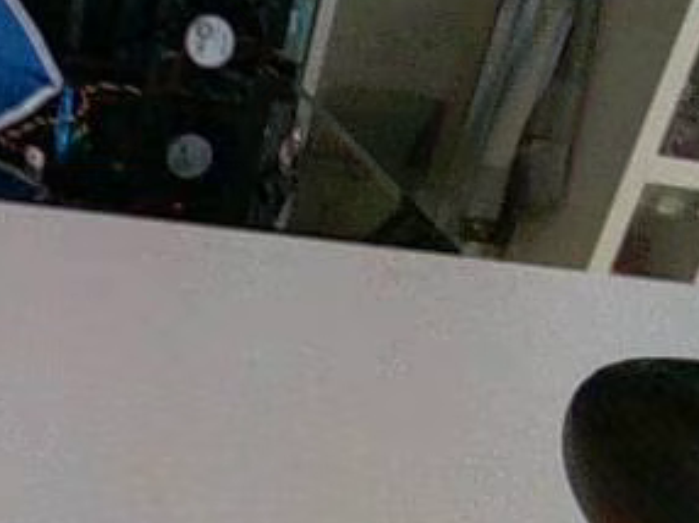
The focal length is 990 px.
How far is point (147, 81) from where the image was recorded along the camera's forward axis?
90.8 cm

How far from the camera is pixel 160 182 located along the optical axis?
3.092 ft

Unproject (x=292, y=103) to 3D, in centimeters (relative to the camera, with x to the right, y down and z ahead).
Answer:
(-5.8, -15.3, 97.9)

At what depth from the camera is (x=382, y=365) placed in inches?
19.20

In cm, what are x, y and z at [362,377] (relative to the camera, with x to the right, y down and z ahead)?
(0.6, 5.6, 47.2)

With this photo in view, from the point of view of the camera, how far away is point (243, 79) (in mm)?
940

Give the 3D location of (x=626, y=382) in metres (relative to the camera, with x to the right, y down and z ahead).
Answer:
(0.027, 0.012, 0.100)

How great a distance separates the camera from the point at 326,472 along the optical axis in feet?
1.274

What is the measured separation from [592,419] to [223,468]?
0.289 m

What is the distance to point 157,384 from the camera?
0.423 meters

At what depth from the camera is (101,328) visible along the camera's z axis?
1.507ft

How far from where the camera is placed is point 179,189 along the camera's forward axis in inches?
37.60

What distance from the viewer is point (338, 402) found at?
44.4 cm
